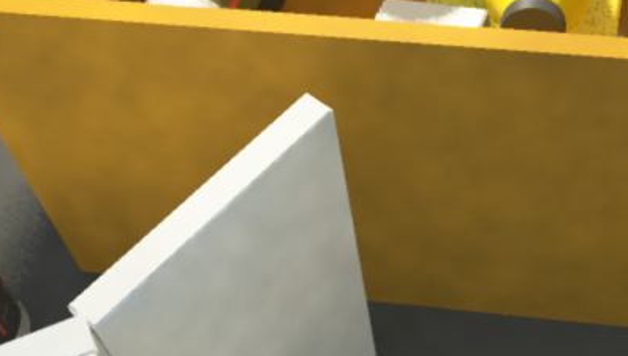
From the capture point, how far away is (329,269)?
466 millimetres

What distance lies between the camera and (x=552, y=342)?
0.561m

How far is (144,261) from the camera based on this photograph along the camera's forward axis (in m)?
0.365

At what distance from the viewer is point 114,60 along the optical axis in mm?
454

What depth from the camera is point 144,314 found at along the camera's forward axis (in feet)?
1.218

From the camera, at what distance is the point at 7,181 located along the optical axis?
0.673m

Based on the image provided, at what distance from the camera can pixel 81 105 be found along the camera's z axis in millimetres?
486

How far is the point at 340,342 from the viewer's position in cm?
52.0

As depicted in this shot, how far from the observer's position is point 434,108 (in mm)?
437
